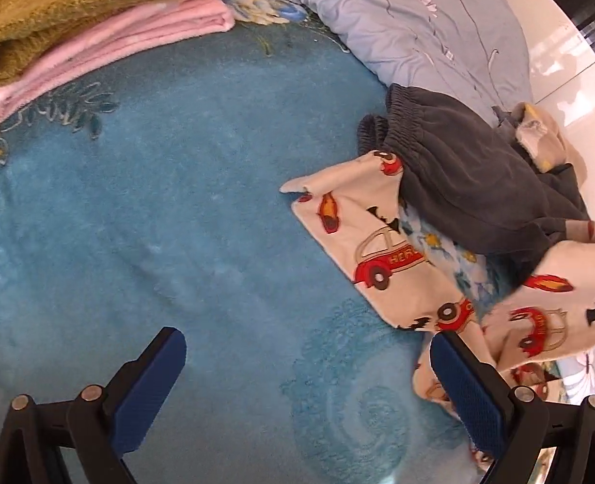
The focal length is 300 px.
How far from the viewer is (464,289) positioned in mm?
326

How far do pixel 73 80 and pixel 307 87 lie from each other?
0.269 m

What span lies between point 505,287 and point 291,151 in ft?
1.218

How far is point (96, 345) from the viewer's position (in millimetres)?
153

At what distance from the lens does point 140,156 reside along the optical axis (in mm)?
211

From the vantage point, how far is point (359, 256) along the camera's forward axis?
26.4cm

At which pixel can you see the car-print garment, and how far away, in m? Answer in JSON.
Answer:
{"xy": [379, 250], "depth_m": 0.271}

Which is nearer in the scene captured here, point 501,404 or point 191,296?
point 501,404

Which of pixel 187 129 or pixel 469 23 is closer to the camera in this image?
pixel 187 129

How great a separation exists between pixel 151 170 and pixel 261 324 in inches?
5.77

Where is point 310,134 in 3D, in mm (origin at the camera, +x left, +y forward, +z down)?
(-13, 301, -113)

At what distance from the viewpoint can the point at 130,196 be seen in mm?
197

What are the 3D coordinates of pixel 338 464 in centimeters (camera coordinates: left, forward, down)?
(-3.2, 18.7, 17.7)

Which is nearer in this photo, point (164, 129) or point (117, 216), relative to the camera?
point (117, 216)

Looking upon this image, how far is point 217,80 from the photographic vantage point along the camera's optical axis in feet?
0.898

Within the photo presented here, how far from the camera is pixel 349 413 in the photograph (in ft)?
0.688

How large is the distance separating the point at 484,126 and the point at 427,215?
0.204 metres

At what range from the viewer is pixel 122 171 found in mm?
200
